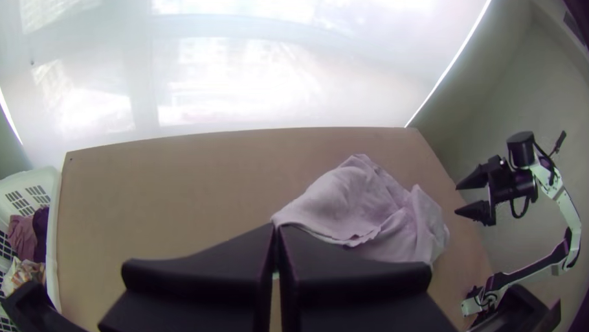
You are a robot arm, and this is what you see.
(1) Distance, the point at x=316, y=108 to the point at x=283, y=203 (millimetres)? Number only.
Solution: 526
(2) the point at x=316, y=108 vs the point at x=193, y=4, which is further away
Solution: point at x=316, y=108
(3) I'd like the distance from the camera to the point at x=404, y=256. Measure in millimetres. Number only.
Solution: 400
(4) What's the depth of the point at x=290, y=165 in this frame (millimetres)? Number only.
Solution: 508
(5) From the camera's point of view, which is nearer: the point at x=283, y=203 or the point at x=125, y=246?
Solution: point at x=125, y=246
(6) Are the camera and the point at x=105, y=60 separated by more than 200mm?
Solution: yep
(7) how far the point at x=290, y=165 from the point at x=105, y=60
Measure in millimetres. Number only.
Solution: 573
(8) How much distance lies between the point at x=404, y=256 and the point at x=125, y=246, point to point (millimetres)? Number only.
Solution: 537
